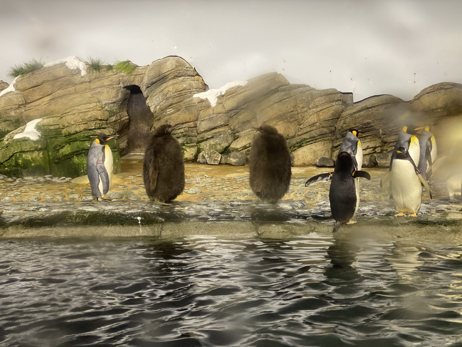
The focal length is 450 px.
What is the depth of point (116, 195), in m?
6.441
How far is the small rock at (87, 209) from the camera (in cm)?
523.4
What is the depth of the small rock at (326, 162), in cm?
960.2
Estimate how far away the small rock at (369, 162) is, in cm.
978.1
